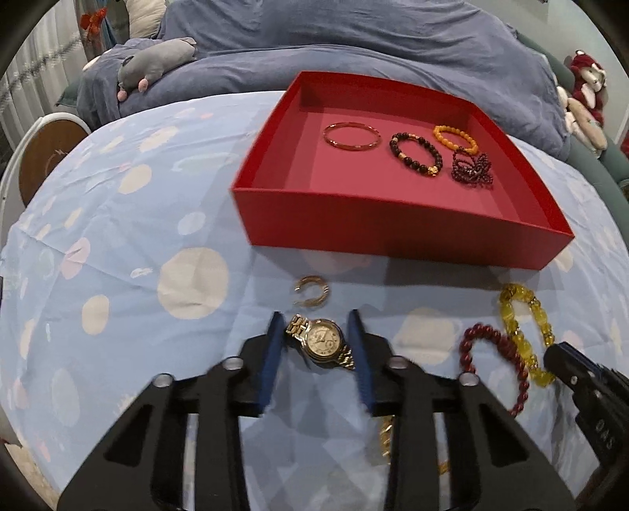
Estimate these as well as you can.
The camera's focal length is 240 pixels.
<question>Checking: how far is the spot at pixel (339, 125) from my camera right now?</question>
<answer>Roughly 241 millimetres</answer>
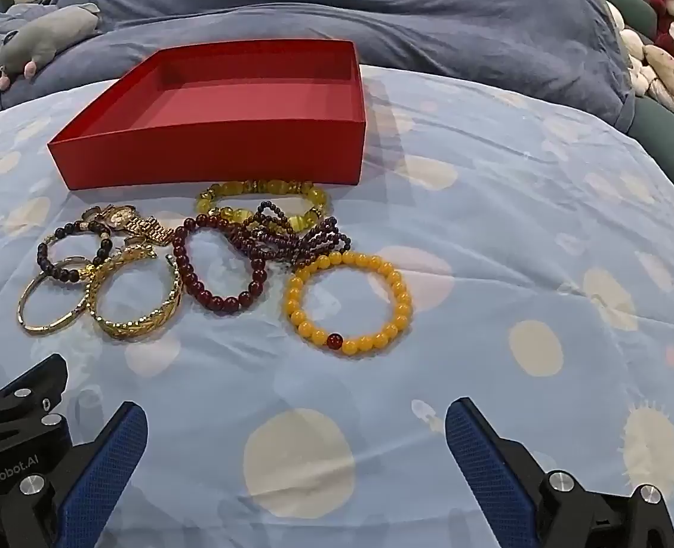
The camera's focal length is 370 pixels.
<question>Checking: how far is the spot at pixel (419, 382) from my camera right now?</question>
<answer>Roughly 161 millimetres</answer>
